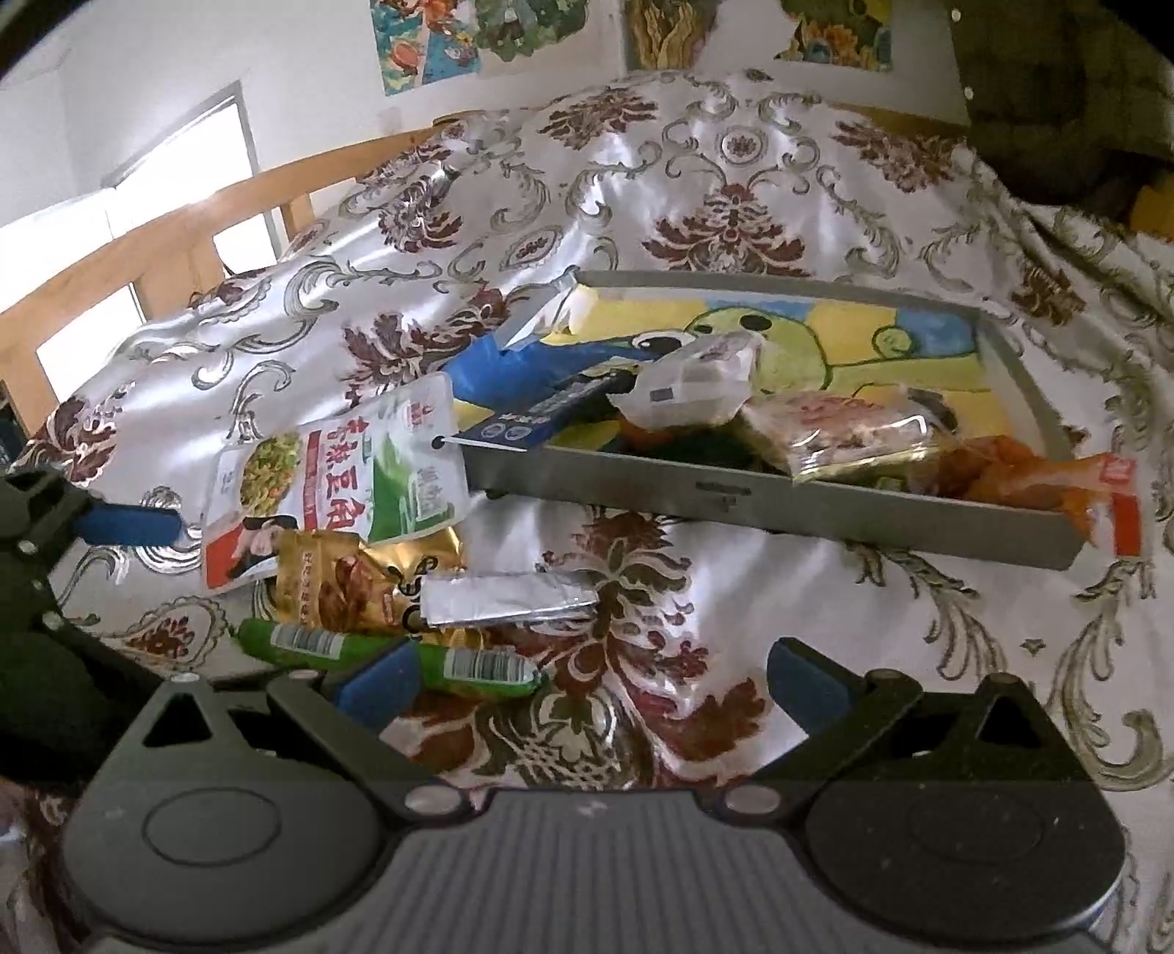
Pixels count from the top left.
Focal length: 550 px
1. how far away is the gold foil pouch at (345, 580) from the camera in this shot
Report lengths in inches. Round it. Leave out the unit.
9
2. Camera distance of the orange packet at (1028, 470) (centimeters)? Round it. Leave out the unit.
17
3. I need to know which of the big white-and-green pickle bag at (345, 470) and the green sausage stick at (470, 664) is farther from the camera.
big white-and-green pickle bag
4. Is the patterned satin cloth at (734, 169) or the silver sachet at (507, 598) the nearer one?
silver sachet
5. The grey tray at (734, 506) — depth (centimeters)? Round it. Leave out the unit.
23
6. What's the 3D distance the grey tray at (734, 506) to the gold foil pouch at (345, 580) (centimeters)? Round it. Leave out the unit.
17
